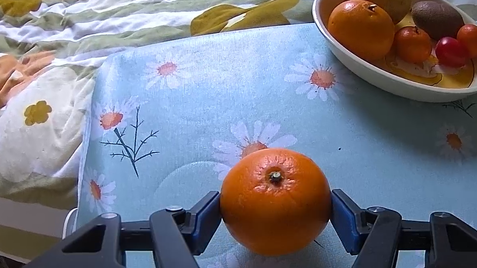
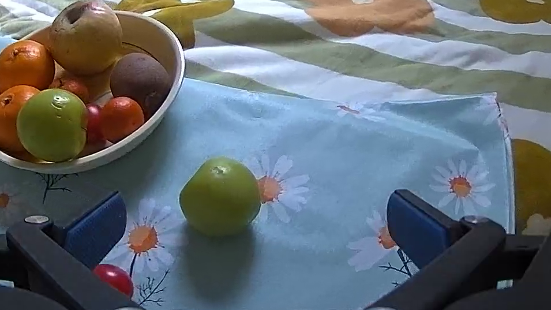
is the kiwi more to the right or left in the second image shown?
Left.
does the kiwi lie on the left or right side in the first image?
Right.
